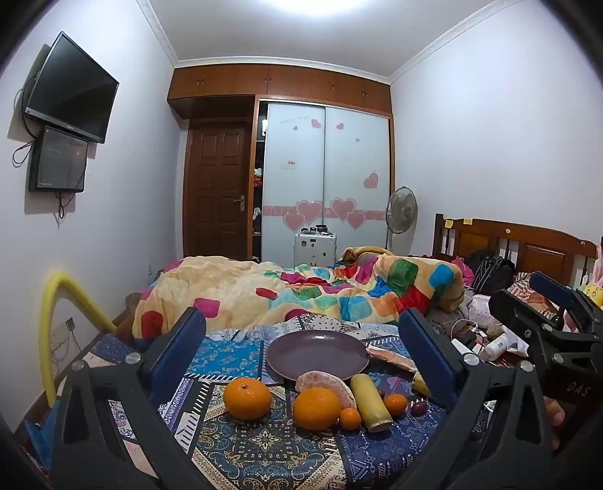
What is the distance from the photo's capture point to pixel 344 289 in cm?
88.4

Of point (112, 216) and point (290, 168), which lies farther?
point (290, 168)

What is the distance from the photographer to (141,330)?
0.61 metres

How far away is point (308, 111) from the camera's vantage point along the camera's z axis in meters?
2.19

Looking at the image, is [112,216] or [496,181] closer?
[496,181]

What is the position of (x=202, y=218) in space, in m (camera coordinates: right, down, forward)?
(-1.245, -0.315, 2.710)

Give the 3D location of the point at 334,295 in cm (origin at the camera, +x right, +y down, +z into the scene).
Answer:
(11.8, 19.5, 84.2)

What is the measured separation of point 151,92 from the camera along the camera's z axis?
4.866ft

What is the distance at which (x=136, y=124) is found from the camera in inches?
55.16

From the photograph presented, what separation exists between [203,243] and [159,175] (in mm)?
1040

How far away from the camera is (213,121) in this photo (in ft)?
8.38

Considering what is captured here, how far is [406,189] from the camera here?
1923 mm

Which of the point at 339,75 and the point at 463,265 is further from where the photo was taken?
the point at 339,75

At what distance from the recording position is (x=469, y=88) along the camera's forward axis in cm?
110.5

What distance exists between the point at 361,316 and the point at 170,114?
2.77 metres

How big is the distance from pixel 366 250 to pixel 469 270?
2.264 ft

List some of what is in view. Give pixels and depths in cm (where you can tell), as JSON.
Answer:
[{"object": "fan", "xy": [401, 211], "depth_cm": 191.3}, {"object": "colourful quilt", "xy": [302, 294]}, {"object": "cloth", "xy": [264, 445]}, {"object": "empty purple plate", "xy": [317, 354], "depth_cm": 42.3}, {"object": "yellow foam tube", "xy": [45, 325]}]

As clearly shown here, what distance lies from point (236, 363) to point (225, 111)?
282.0 cm
